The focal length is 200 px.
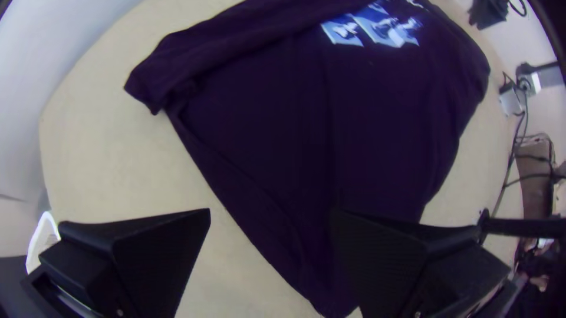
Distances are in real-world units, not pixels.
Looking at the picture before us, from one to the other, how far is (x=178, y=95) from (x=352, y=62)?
8.36 inches

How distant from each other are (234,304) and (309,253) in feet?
0.339

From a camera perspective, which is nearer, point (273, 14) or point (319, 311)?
point (319, 311)

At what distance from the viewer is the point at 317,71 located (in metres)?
0.215

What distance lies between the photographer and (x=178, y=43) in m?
0.195

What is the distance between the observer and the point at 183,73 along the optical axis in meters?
0.188

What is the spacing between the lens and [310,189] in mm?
200

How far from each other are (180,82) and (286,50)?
129 millimetres

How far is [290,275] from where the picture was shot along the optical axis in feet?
0.620

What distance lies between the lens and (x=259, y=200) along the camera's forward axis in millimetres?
200

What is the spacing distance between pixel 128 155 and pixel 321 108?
239mm

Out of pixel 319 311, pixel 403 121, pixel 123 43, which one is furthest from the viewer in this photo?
pixel 123 43

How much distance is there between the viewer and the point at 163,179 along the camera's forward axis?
8.20 inches

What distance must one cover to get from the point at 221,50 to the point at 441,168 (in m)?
0.300

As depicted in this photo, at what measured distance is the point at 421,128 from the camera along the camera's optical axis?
0.659 feet

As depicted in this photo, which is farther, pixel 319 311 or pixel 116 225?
pixel 319 311

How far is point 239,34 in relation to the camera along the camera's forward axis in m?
0.200

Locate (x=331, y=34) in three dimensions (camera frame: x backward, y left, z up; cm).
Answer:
(-22.6, -8.4, 17.4)

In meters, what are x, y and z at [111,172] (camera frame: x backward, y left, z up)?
(-0.212, 0.210, -0.013)

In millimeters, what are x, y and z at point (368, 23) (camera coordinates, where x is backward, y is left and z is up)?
(-229, -153, 213)

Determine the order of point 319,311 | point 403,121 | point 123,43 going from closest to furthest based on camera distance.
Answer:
point 319,311 < point 403,121 < point 123,43

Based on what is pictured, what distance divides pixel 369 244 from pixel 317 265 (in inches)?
5.55
